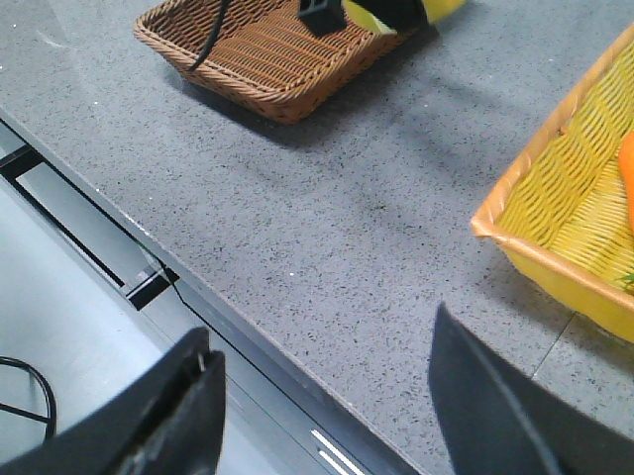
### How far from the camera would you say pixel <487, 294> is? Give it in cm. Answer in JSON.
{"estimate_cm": 35.7}

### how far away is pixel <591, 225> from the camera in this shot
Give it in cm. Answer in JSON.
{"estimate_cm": 36.9}

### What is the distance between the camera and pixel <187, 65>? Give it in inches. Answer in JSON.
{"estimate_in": 18.8}

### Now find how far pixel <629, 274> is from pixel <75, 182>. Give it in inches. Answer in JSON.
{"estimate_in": 19.3}

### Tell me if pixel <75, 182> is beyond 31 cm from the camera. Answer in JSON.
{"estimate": true}

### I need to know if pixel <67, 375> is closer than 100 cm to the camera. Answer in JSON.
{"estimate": false}

